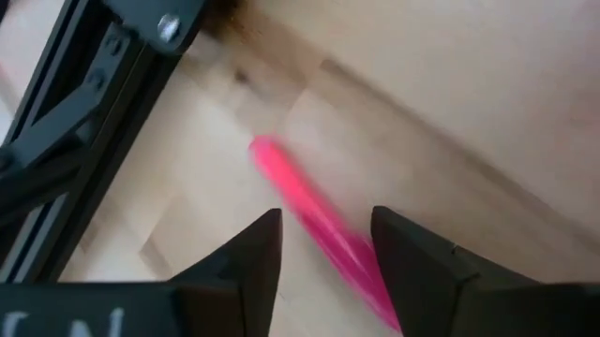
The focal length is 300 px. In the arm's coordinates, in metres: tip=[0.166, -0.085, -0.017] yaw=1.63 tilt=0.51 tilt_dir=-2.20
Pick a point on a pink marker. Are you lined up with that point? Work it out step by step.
Pink marker: pixel (347, 247)
Spot straight below the gripper: (331, 223)
Offset right in the picture ≈ 0.007 m
Offset up in the picture ≈ -0.007 m
Picture right, in the arm's axes = (cos(yaw), sin(yaw)) = (cos(1.63), sin(1.63)) = (-0.059, 0.998)
Picture up, in the arm's axes = (-sin(yaw), cos(yaw)) = (-0.998, -0.059)
Move = offset right × picture right + offset up × picture up = 0.007 × (-0.059, 0.998) + (-0.007) × (-0.998, -0.059) = (0.007, 0.007) m
Goal = tip + move = (0.166, -0.085) + (0.007, 0.007) = (0.173, -0.078) m
Distance to move = √(0.007² + 0.007²) = 0.010 m
Lined up (within 0.02 m)? 0.010 < 0.02, so yes
